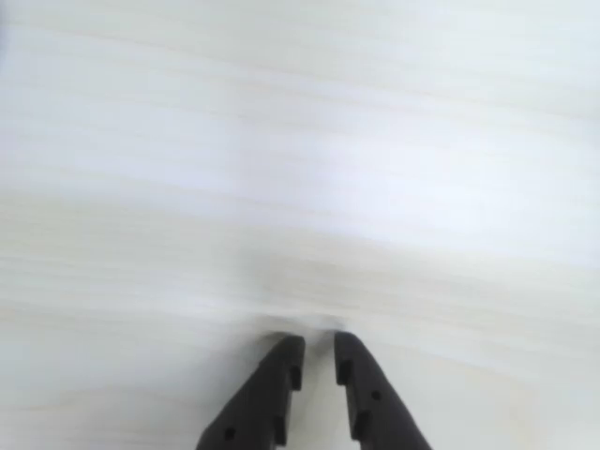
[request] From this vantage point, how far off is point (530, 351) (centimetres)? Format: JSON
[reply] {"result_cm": 12.5}
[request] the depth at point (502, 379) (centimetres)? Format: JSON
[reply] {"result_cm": 12.5}
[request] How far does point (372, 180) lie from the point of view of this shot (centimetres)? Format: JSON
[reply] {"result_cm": 12.1}
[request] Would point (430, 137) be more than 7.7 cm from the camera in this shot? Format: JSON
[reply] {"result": true}
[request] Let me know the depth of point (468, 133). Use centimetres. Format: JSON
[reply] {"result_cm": 12.2}
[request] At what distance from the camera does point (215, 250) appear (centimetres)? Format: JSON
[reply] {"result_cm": 12.2}
